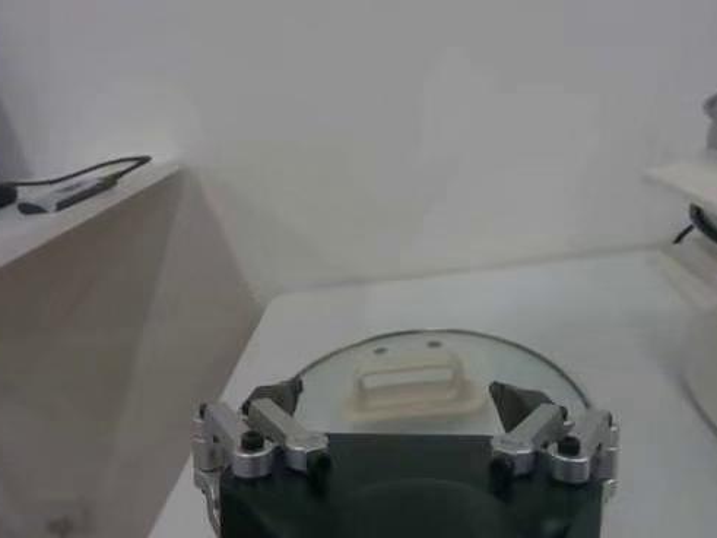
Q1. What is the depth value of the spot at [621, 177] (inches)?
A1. about 22.3 in

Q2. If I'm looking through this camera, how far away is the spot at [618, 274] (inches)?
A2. about 21.7 in

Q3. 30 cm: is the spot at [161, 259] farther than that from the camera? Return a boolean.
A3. true

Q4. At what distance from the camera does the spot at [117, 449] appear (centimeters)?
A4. about 79.8 cm

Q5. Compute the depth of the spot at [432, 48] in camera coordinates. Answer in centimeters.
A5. about 52.5 cm

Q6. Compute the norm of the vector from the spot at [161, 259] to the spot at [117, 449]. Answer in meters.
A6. about 0.363 m

